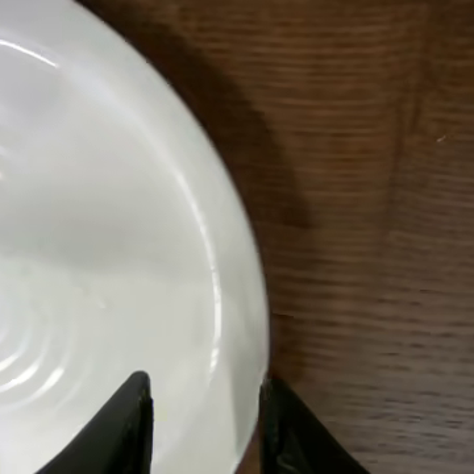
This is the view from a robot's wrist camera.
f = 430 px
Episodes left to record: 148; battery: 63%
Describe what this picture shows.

A shiny white plate sits on a dark brown wooden surface, with the two black tips of a gripper at the bottom near its rim.

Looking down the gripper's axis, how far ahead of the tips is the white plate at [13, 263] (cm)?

3

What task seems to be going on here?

Grasping a plate by its rim

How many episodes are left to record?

148 episodes

